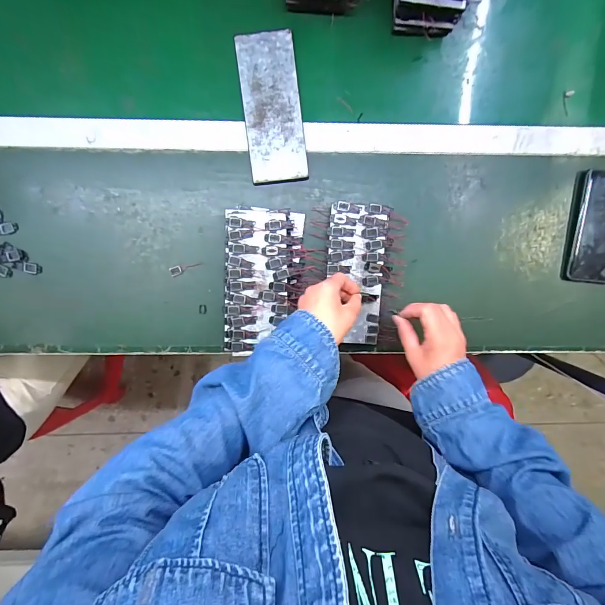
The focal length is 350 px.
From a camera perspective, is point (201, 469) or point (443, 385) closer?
point (201, 469)

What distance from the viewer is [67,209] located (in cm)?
51.1

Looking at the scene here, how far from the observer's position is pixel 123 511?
0.270m

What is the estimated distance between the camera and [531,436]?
402 millimetres

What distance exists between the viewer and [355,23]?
500mm

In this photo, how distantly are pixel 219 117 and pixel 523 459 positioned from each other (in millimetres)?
574

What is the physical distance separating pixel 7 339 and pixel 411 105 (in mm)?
690

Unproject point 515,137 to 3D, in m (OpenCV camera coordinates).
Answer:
(0.309, -0.240, 0.515)

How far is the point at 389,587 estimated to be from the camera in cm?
21.0

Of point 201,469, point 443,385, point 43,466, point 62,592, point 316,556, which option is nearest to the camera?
point 316,556

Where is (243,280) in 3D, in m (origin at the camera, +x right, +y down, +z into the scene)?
(-0.082, -0.031, 0.494)

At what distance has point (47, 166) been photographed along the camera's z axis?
503mm

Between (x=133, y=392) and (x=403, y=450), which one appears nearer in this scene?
(x=403, y=450)

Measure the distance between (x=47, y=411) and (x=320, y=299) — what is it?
71.4cm

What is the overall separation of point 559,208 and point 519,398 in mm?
1038

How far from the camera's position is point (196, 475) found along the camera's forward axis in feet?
1.055

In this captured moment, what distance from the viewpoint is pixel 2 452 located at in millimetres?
702

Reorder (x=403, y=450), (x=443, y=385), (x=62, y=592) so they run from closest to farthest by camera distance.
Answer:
(x=62, y=592) < (x=403, y=450) < (x=443, y=385)

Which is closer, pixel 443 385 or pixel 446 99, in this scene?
pixel 443 385

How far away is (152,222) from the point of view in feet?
1.701

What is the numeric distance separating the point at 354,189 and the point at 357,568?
17.66 inches

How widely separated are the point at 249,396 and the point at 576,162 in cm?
56.5

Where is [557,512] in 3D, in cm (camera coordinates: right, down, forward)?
(24.8, 20.4, 34.4)
